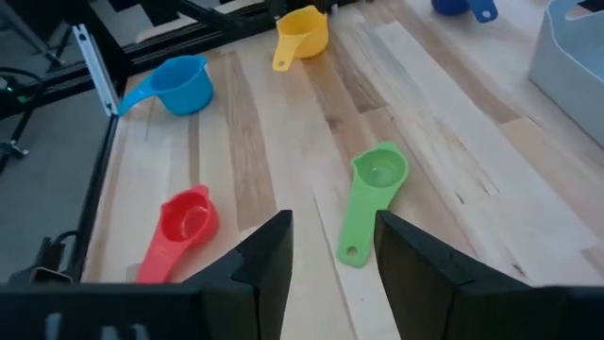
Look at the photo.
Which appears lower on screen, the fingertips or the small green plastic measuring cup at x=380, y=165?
the fingertips
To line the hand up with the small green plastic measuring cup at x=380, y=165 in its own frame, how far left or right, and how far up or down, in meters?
0.067 m right and 0.053 m down
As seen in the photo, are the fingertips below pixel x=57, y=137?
yes
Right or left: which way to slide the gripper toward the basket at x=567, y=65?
right
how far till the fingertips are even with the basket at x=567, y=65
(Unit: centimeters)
23.5 cm
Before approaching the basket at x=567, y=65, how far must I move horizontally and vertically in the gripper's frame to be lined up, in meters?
0.256 m right and 0.049 m up
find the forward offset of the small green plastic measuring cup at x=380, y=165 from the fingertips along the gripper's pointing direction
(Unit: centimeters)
21.4 cm
